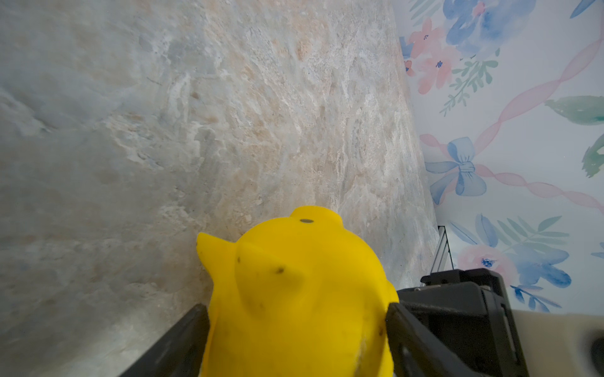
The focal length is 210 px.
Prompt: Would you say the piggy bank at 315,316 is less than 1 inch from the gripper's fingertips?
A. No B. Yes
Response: B

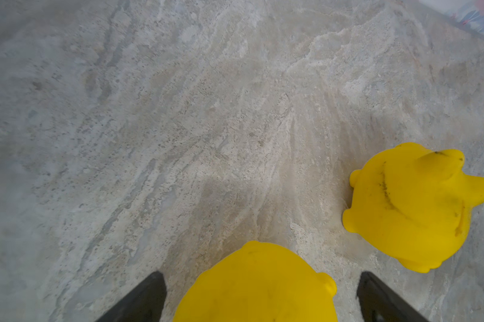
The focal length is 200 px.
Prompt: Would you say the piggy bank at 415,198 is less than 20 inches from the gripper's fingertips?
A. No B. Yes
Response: B

